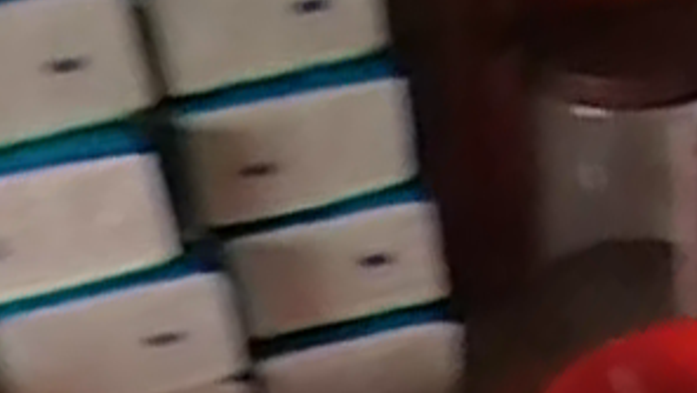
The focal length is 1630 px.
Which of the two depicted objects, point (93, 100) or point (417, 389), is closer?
point (93, 100)

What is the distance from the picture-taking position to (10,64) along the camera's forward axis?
0.625 metres

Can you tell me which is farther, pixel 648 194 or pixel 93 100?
pixel 648 194

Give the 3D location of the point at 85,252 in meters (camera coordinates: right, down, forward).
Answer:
(-0.102, 0.022, 0.645)

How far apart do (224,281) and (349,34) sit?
0.363ft

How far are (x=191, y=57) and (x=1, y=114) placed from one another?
75mm

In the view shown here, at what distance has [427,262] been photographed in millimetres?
693

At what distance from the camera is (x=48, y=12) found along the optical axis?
2.022 feet

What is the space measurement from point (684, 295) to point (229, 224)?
21.6cm

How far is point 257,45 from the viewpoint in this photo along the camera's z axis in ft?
2.113

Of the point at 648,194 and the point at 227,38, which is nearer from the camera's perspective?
the point at 227,38

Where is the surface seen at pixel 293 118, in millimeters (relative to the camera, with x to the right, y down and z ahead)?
(-22, -31, 652)

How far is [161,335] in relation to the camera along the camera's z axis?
25.71 inches

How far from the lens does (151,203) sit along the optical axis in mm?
639

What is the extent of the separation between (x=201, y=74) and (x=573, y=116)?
0.172m

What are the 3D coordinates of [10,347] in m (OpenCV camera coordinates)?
(-0.131, 0.059, 0.644)

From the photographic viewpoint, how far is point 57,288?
64.8 centimetres

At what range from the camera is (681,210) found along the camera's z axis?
729mm

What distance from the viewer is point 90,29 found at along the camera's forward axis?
62.3cm

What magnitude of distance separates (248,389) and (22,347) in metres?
0.097

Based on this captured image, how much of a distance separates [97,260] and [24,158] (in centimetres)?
4.8
